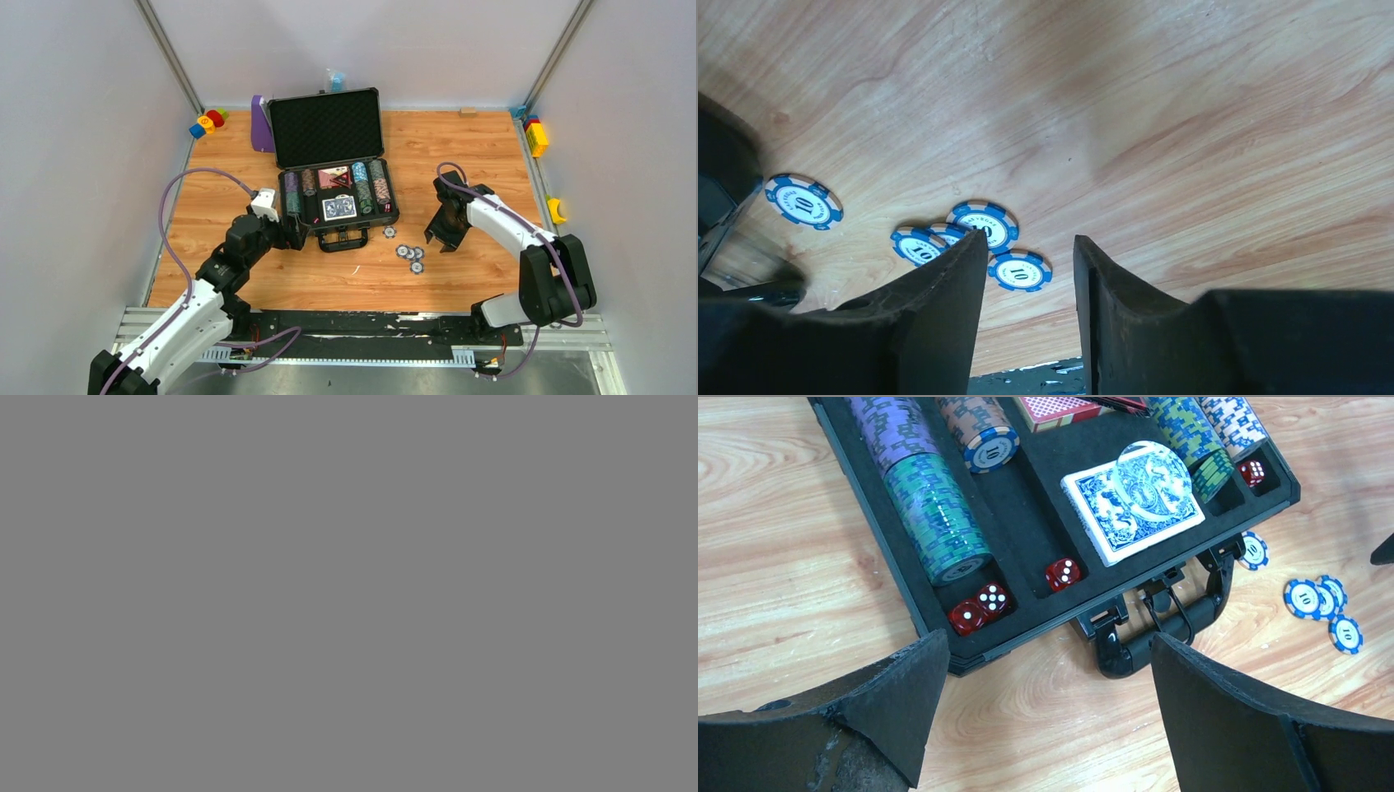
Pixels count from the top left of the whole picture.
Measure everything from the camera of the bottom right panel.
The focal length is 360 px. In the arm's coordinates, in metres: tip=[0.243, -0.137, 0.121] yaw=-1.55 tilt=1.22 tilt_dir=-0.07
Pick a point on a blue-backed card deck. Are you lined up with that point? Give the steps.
Blue-backed card deck: at (1107, 520)
Spot straight below the gripper: (1011, 669)
Gap right in the picture ≈ 0.051 m
Gap up in the picture ≈ 0.092 m
Picture right, in the arm's axes = (cos(yaw), sin(yaw)) = (cos(-1.55), sin(-1.55)) = (0.021, -1.000)
Picture up, in the arm's axes = (-sin(yaw), cos(yaw)) = (1.000, 0.021)
Move = gap right * picture right + gap up * picture up = 0.051 * (0.021, -1.000) + 0.092 * (1.000, 0.021) = (0.093, -0.049) m
Goal = tip + move = (0.243, -0.137) + (0.093, -0.049) = (0.336, -0.186) m
Length of the move = sqrt(0.093^2 + (-0.049)^2) = 0.105 m
Lined up (within 0.02 m)? 0.105 >= 0.02, so no
